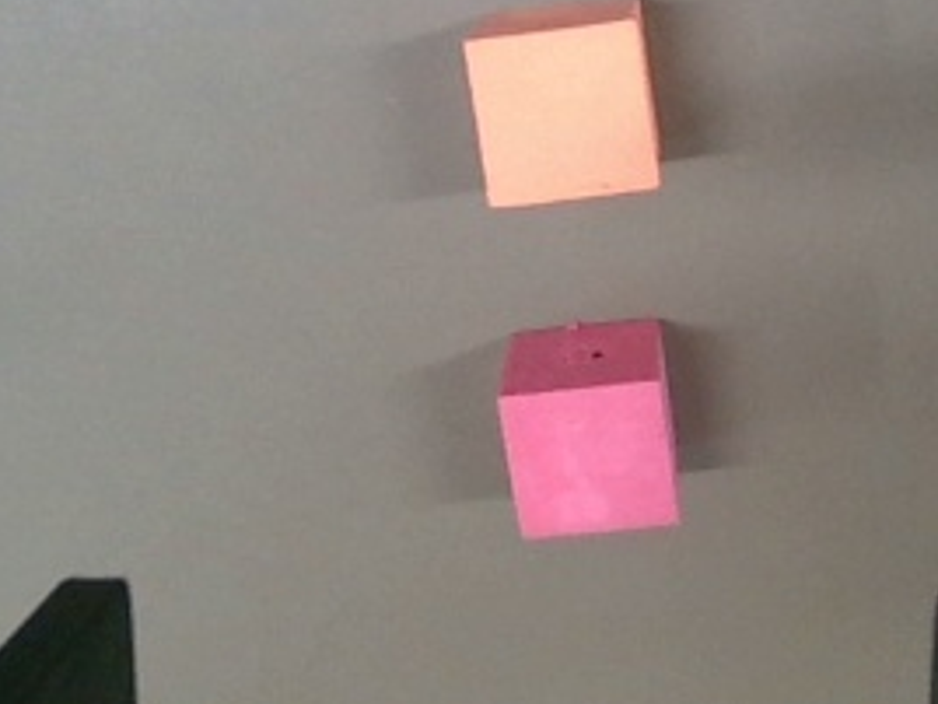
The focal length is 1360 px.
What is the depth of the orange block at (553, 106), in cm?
46.3
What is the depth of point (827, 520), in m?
0.569
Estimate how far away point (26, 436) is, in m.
0.566
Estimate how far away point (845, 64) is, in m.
0.520
